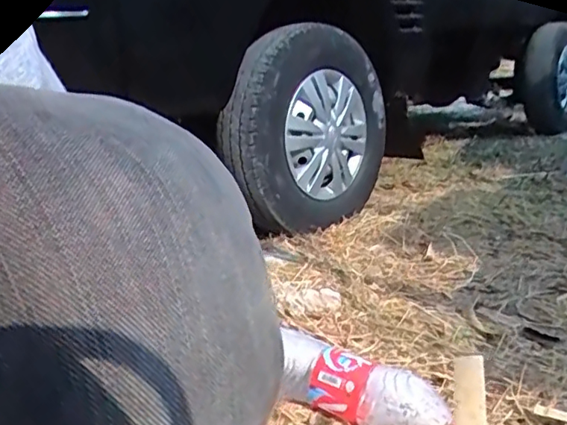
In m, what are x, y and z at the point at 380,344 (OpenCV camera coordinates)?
(0.161, 0.217, 0.934)

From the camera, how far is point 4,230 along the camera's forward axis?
0.370 feet

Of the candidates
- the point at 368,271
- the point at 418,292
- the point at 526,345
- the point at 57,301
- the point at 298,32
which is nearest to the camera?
the point at 57,301

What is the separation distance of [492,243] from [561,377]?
1.835ft

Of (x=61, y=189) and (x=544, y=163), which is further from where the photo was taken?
(x=544, y=163)

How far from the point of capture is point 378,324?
38.95 inches

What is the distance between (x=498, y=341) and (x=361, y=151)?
807 millimetres

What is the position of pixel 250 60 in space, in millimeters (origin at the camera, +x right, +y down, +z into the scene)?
(-79, -364, 1349)

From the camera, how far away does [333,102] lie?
1.51 metres

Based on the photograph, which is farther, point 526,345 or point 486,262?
point 486,262

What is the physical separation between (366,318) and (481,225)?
513 mm

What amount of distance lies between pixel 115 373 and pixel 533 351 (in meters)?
0.89

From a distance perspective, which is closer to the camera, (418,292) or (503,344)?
(503,344)

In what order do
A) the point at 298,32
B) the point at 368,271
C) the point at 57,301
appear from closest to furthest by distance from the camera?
1. the point at 57,301
2. the point at 368,271
3. the point at 298,32

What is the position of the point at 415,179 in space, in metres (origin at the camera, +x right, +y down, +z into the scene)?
(0.480, -0.121, 2.059)

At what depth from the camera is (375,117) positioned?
164.7 cm

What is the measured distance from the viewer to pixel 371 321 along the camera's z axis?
1005mm

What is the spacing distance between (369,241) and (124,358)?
1.39 m

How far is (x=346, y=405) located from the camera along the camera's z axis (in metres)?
0.72

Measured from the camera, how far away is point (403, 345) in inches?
35.37

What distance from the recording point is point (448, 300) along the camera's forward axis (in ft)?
3.52

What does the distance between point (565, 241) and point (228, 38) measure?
0.92m

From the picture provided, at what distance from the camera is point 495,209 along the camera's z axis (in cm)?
143.9
